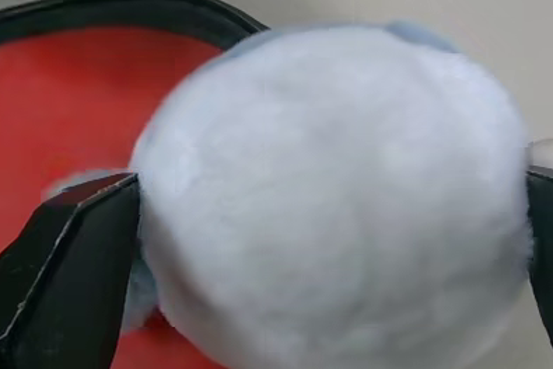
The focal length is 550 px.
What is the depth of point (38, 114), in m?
0.170
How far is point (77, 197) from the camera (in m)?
0.081
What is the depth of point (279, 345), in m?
0.086
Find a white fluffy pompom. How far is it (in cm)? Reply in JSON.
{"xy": [335, 211], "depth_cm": 8.1}
